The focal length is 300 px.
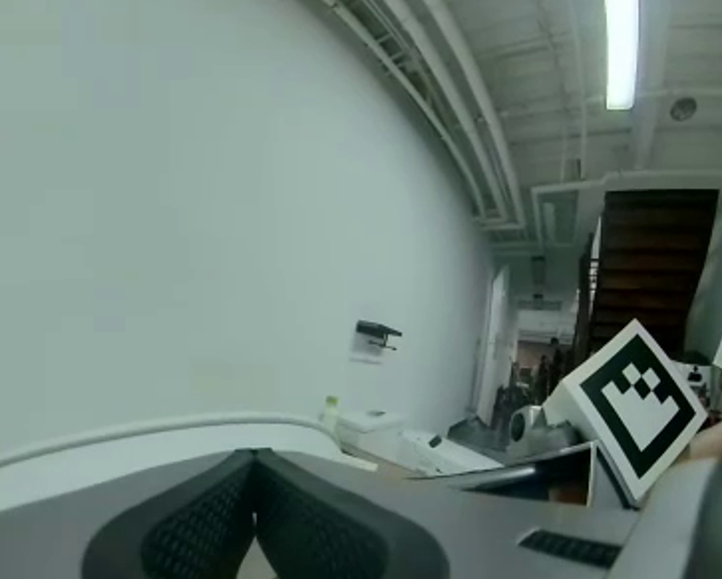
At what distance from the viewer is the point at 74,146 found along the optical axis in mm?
416

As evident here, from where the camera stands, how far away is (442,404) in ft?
8.388

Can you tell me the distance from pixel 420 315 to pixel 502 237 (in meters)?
2.569

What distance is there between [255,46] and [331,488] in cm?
124.5

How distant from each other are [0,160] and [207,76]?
0.616 m

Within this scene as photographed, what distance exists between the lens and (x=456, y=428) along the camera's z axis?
3049 millimetres

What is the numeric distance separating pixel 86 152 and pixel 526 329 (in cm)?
507.3

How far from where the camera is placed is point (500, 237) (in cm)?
396.1

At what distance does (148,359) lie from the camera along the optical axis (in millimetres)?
574

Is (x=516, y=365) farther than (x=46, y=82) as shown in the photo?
Yes

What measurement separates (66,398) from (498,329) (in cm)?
425.0

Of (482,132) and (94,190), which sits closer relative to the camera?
(94,190)

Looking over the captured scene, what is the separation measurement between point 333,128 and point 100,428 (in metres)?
1.339

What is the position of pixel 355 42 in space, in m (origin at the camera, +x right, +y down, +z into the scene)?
(0.065, -1.323, 1.437)

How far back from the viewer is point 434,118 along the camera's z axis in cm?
189.6

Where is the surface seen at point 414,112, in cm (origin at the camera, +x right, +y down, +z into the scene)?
(42.9, -120.4, 203.0)

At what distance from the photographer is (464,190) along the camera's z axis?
2.955 meters

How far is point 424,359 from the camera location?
209.3 centimetres

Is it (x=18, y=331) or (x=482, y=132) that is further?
(x=482, y=132)

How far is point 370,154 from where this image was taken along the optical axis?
1.473 meters

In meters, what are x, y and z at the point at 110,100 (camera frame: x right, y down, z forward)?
(-0.539, -0.471, 0.477)

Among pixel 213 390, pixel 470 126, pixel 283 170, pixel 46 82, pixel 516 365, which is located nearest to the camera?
pixel 46 82

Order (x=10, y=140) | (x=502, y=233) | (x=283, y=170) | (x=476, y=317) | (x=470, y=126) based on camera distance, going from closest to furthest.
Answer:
(x=10, y=140) < (x=283, y=170) < (x=470, y=126) < (x=476, y=317) < (x=502, y=233)
